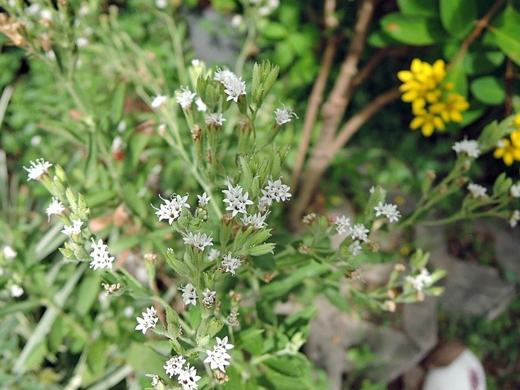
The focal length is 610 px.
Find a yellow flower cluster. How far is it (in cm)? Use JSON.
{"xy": [431, 96], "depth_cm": 59.2}
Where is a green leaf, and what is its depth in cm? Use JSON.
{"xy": [457, 5], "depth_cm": 56.4}
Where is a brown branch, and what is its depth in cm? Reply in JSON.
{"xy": [333, 113], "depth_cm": 70.0}
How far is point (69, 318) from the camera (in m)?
0.580
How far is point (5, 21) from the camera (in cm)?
49.3
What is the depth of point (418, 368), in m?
0.740
